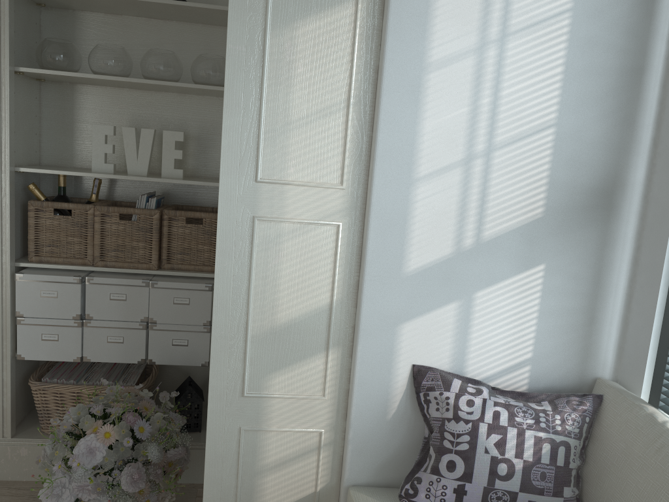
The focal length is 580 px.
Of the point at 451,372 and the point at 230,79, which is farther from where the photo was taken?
the point at 451,372

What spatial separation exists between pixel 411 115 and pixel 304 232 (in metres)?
0.42

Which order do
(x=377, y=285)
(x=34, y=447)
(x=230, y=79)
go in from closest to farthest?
(x=230, y=79) < (x=377, y=285) < (x=34, y=447)

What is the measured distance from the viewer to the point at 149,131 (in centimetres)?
255

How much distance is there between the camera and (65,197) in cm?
267

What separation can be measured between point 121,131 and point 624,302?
89.3 inches

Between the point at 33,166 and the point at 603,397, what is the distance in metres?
2.46

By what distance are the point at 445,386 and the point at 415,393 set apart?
90 millimetres

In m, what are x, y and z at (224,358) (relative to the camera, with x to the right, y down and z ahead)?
(-0.31, 0.30, 1.62)

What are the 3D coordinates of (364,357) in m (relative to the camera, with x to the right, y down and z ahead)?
(0.09, 0.30, 1.63)

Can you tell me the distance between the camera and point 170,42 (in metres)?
2.73

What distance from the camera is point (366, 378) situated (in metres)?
1.64

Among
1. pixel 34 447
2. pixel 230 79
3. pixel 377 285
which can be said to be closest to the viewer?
pixel 230 79

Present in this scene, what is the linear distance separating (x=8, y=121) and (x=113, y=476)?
1.46 meters

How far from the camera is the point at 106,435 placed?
201 centimetres

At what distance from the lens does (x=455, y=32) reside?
4.95 ft

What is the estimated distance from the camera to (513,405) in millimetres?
1574

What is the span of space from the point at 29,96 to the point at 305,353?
186 centimetres

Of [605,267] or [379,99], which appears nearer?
[379,99]

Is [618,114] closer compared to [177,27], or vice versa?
[618,114]

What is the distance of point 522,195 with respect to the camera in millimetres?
1601

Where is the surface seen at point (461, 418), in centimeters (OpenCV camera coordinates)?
(34, 45, 155)

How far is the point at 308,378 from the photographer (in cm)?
166
